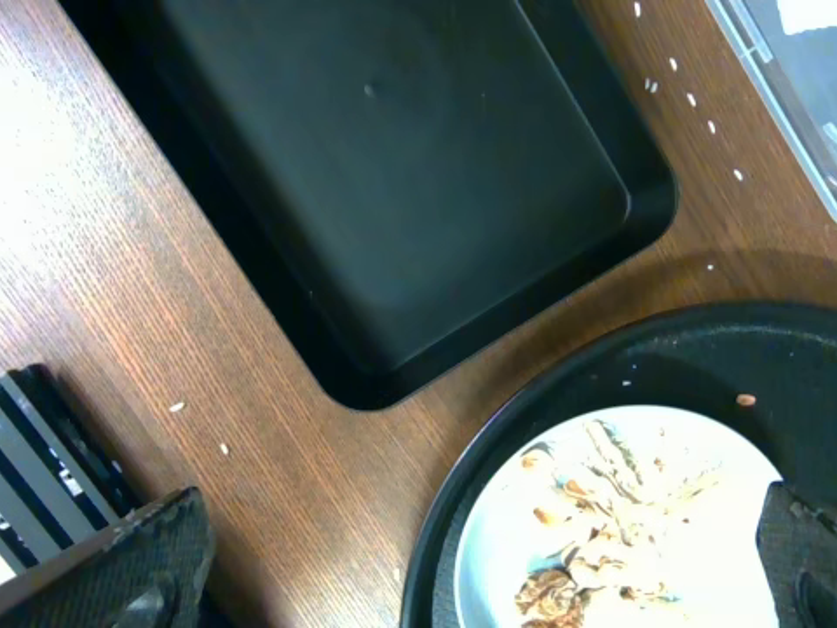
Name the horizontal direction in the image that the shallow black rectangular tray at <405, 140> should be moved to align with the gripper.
right
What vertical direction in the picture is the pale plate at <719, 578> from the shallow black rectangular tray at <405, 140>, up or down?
down
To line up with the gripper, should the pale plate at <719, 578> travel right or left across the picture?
left
